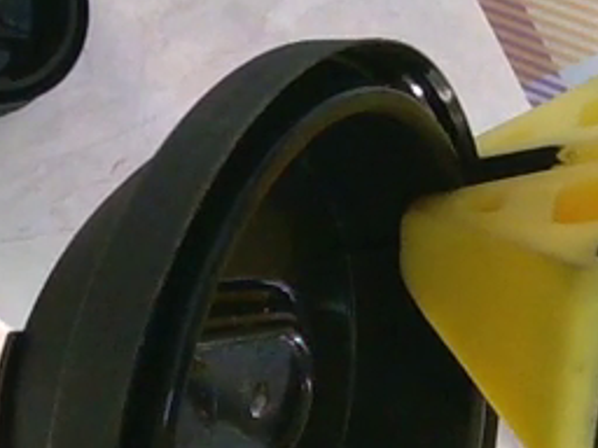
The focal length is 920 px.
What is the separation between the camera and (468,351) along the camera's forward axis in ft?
0.414

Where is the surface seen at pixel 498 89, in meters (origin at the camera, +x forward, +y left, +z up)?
(0.590, -0.121, 0.083)

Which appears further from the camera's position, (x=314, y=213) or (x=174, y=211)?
(x=314, y=213)

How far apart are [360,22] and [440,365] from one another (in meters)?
0.402

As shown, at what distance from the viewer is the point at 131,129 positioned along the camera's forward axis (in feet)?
1.316

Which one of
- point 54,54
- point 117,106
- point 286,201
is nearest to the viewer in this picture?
point 286,201

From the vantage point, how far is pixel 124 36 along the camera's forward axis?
410 mm

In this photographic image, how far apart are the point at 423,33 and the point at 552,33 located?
143mm

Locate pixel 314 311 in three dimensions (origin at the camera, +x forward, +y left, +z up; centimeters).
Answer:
(13.8, -0.2, -1.3)

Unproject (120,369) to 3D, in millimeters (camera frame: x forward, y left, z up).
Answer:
(77, 15, -12)

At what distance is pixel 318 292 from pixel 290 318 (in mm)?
12

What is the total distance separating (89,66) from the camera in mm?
393

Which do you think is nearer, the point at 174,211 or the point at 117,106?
the point at 174,211

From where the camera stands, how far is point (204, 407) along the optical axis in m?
0.115

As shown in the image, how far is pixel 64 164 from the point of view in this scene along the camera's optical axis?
37.3cm

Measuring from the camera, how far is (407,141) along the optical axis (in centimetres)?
12.1

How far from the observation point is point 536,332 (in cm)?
11.3

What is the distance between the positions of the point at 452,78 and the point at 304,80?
0.481 meters

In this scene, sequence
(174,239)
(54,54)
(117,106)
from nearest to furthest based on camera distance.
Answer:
(174,239) < (54,54) < (117,106)

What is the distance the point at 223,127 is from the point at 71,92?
31.4 centimetres

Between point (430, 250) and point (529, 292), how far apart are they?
1.8 centimetres

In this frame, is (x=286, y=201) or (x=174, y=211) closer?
(x=174, y=211)

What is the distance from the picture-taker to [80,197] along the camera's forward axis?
37.5 centimetres
